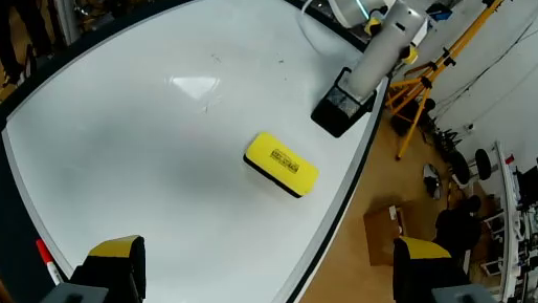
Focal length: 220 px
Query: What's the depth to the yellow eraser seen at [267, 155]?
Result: Looks like 31.8 centimeters.
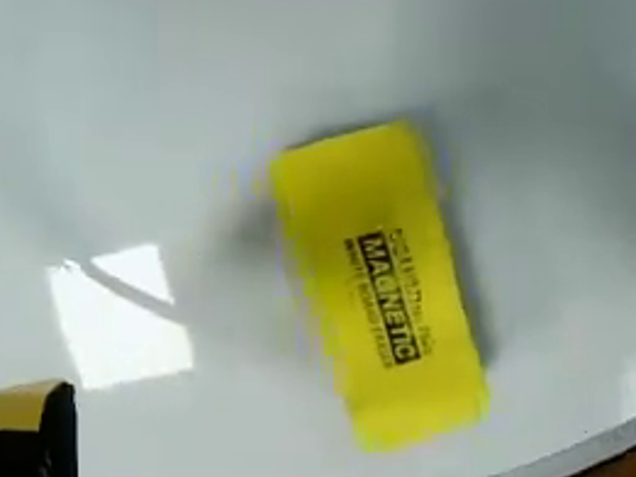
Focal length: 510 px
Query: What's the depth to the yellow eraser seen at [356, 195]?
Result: Looks like 15.8 centimeters.
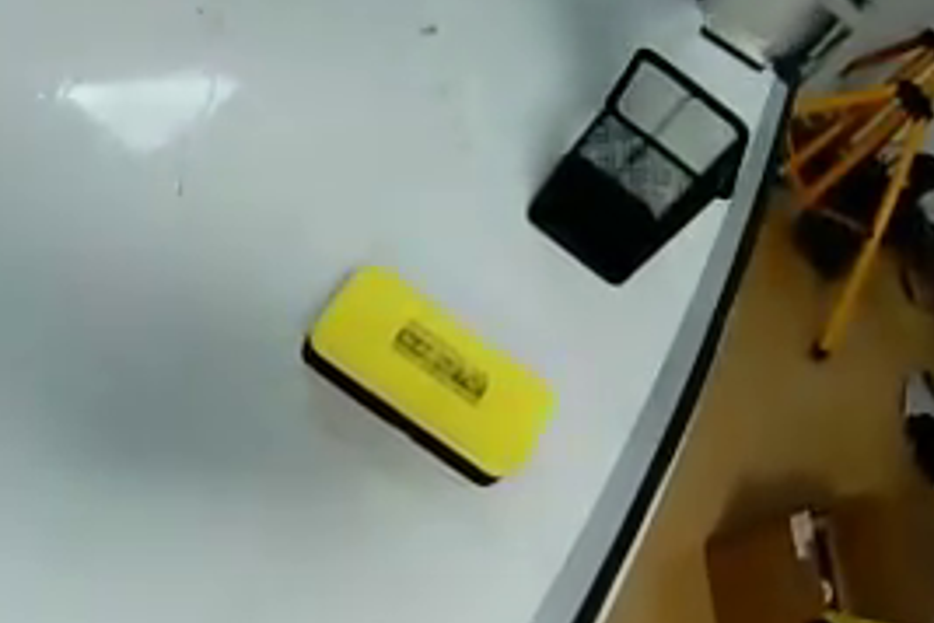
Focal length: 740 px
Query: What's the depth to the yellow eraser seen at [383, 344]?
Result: Looks like 31.8 centimeters.
